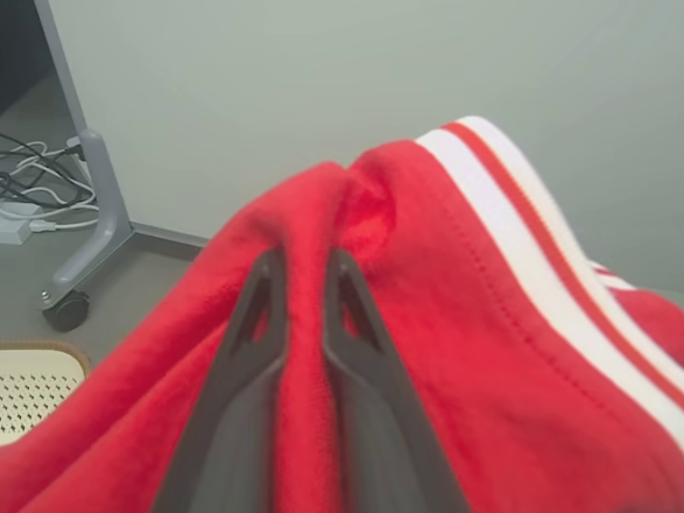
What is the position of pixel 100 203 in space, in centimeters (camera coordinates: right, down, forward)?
(-37.8, -8.4, 87.7)

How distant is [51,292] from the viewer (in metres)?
0.790

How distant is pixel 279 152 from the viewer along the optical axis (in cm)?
71.4

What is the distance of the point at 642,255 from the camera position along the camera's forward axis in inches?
24.64

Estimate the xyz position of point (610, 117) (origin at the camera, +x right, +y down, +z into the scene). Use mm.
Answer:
(256, -133, 546)

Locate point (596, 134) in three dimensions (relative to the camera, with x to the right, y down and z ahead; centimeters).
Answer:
(24.9, -12.0, 56.1)

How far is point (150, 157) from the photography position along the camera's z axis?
0.804 m

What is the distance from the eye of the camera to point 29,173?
3.783 ft

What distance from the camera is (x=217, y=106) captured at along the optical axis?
27.77 inches

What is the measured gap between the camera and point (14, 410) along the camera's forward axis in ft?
2.182

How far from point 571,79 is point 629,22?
0.224 feet

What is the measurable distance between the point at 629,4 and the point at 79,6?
24.30 inches

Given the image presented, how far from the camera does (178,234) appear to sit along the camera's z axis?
0.882m

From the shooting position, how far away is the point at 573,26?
0.507 m

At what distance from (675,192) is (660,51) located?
0.479 ft
